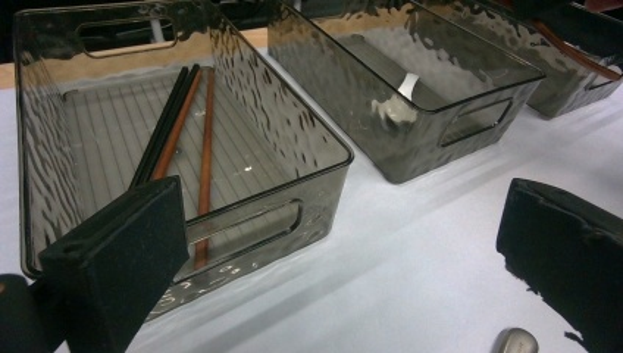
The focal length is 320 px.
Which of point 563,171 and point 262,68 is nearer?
point 262,68

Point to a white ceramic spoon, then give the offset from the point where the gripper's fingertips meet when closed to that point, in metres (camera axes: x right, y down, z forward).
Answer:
[397, 99], offset (0.053, -0.064, 0.118)

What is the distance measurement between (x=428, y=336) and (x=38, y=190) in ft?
0.743

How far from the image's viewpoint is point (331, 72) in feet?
0.972

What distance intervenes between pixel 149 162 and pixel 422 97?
296 millimetres

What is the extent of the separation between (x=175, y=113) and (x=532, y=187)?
288mm

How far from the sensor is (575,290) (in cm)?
6.8

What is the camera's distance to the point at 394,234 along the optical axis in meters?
0.239

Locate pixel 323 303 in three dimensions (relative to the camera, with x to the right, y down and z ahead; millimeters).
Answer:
(8, 79, 198)

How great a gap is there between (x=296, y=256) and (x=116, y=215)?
166mm

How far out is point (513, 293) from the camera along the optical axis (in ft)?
0.709

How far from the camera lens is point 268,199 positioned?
157 mm

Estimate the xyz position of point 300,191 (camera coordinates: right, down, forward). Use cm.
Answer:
(-0.6, 0.8, 17.0)

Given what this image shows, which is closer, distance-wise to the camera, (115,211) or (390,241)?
(115,211)

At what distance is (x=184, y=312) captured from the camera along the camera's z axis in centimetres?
18.6

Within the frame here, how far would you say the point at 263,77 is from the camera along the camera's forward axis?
25.1cm

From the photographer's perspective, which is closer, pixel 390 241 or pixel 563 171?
pixel 390 241

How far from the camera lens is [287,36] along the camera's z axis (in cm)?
34.7
